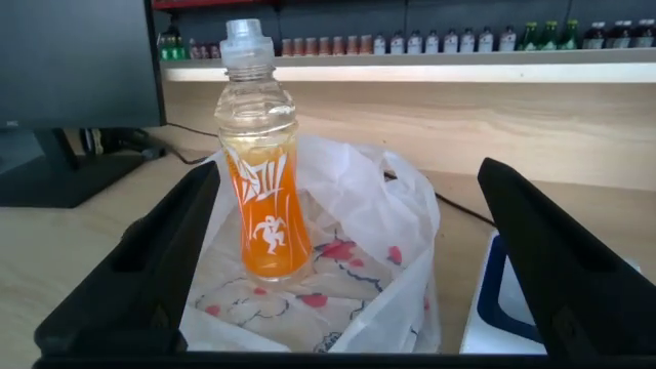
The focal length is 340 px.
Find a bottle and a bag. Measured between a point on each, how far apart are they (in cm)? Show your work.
Bottle: at (256, 109), depth: about 25.8 cm
Bag: at (379, 276), depth: about 33.7 cm
Offset in the image plane: about 18.2 cm
Depth offset = 33.7 - 25.8 = 7.9 cm
Total distance = sqrt(offset in the image plane^2 + depth offset^2) = sqrt(18.2^2 + 7.9^2) = 19.8 cm
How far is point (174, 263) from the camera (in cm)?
8.6
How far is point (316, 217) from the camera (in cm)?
40.5
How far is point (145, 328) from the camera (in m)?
0.072
